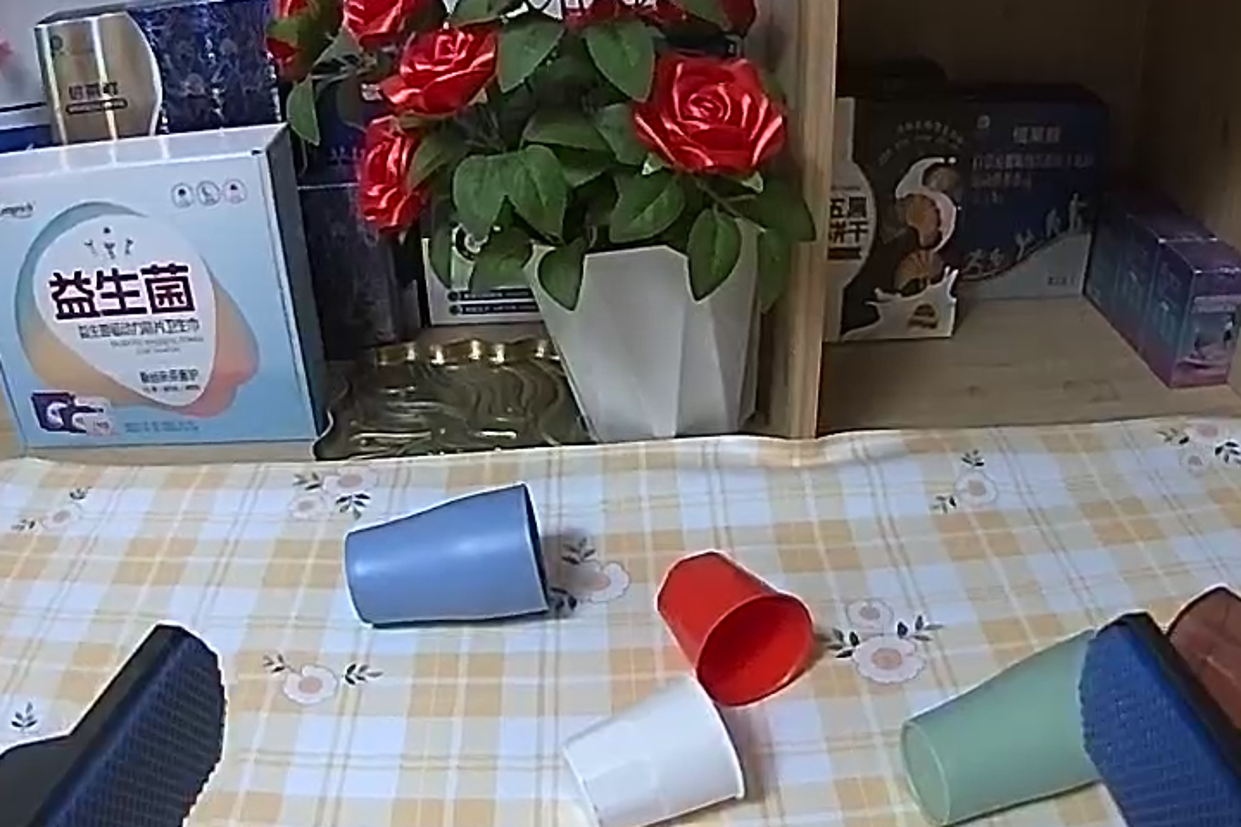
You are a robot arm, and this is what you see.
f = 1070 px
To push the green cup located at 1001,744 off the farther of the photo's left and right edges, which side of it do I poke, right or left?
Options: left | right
right
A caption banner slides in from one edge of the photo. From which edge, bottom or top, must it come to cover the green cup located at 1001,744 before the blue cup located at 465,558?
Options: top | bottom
bottom
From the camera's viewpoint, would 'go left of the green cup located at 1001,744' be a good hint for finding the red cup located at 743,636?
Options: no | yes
yes
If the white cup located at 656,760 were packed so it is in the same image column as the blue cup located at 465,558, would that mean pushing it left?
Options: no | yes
yes
